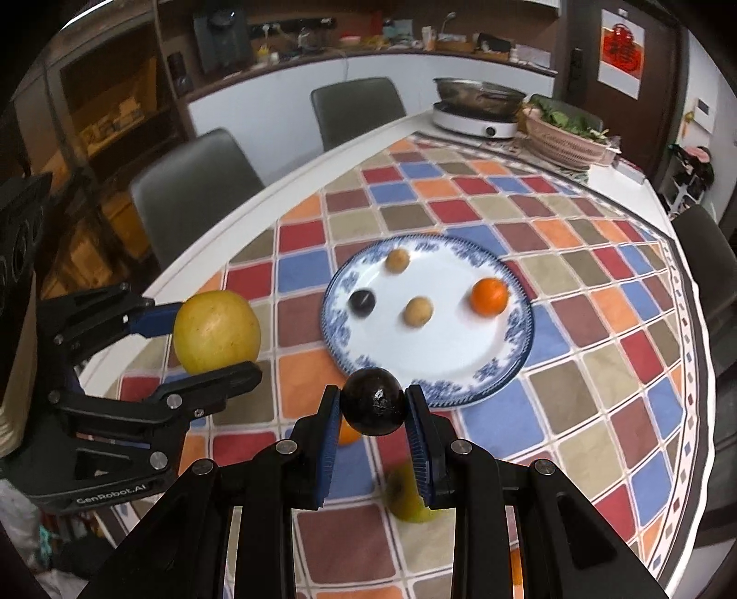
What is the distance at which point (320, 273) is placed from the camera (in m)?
0.339

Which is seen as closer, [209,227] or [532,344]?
[532,344]

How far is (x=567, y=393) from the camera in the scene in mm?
224

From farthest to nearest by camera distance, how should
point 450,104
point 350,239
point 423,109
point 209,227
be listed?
1. point 423,109
2. point 209,227
3. point 450,104
4. point 350,239

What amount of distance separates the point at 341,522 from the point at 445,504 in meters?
0.169

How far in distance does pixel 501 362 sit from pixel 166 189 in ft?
2.945

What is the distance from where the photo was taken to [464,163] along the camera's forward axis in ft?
1.673

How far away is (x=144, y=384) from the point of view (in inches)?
10.13

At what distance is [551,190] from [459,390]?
0.479 m

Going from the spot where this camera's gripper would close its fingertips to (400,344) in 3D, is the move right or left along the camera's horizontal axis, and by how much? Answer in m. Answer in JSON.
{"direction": "right", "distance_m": 0.025}

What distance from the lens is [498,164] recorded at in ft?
1.675

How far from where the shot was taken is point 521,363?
0.764 ft

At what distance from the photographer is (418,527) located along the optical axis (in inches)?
6.87

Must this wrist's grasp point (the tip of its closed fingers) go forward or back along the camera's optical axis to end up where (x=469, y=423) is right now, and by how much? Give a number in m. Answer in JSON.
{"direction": "forward", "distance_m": 0.093}

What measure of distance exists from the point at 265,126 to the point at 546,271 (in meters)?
1.066

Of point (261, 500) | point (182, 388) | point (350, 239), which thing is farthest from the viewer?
point (350, 239)

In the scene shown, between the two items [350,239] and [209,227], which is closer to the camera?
[350,239]

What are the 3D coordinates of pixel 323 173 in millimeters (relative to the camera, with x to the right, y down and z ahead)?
(-99, -291, 514)

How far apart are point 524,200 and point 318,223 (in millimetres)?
355

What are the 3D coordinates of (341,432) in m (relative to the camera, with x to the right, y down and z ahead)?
(-0.024, 0.089, 0.207)

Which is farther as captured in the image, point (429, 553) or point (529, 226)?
point (529, 226)

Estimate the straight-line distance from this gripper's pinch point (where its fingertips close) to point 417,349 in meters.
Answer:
0.143

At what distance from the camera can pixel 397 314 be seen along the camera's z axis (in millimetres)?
291

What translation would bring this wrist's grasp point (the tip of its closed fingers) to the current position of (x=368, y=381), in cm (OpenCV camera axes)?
(-0.3, -1.2, -2.2)

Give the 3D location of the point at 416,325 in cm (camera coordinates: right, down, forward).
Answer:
(4.2, 0.7, 27.2)

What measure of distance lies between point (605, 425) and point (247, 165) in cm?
100.6

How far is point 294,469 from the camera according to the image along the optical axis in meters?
0.069
